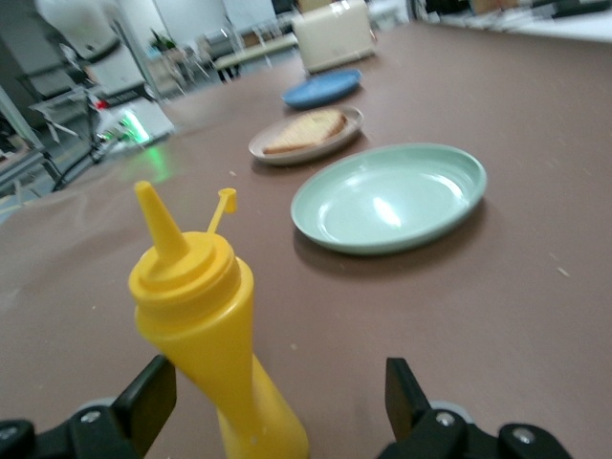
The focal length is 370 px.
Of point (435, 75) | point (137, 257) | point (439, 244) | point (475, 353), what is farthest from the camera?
point (435, 75)

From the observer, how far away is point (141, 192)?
0.368 feet

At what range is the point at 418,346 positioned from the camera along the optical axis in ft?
0.814

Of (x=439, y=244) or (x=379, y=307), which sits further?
(x=439, y=244)

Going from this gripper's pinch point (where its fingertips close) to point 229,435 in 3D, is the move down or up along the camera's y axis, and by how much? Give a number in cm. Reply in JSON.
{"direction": "down", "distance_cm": 3.2}

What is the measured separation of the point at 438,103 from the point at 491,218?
364mm

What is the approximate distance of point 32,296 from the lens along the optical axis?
18.44 inches

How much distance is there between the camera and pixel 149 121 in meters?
1.026

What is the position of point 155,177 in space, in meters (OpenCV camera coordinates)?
(-0.310, -0.109, 0.747)

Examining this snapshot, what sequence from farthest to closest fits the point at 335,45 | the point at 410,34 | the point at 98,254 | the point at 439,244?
the point at 410,34 → the point at 335,45 → the point at 98,254 → the point at 439,244

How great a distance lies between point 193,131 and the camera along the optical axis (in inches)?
39.02

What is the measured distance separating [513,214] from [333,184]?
8.06 inches

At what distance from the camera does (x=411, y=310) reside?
276 millimetres

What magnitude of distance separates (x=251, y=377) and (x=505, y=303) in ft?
0.629

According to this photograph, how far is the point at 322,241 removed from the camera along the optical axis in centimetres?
33.8

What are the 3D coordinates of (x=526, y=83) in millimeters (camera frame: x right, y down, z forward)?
(351, -238, 591)

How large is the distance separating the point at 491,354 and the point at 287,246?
225mm

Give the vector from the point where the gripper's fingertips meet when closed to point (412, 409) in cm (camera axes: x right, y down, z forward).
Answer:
(4.3, -0.5, -5.0)

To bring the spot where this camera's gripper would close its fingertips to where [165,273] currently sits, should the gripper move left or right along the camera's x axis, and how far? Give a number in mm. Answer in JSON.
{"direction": "left", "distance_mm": 34}

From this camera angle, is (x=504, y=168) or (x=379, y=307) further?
(x=504, y=168)

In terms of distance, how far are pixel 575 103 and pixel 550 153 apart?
0.472 feet

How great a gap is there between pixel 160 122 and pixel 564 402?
1098mm

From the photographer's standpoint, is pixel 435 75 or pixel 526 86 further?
pixel 435 75

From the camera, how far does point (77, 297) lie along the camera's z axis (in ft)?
1.429

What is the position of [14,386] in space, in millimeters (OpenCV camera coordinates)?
(-267, 142, 334)

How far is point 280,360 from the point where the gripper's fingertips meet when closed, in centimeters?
11.5

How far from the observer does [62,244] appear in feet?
1.927
